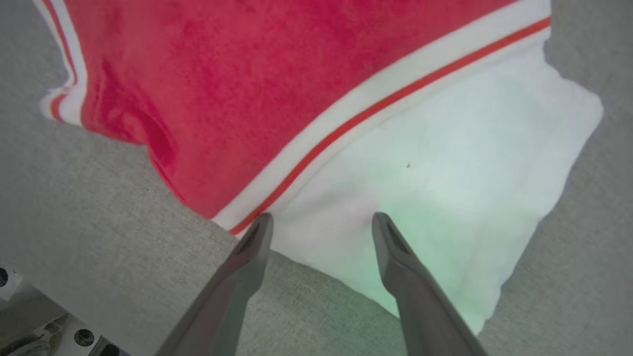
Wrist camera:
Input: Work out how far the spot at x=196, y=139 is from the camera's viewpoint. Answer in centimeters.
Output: 11.5 cm
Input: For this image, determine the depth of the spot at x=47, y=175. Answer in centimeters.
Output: 11.9 cm
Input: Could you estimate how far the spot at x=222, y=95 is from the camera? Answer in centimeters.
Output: 11.3 cm
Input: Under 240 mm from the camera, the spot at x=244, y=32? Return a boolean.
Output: True
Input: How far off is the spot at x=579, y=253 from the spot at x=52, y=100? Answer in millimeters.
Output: 301 mm
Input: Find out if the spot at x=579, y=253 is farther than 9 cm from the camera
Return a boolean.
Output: True
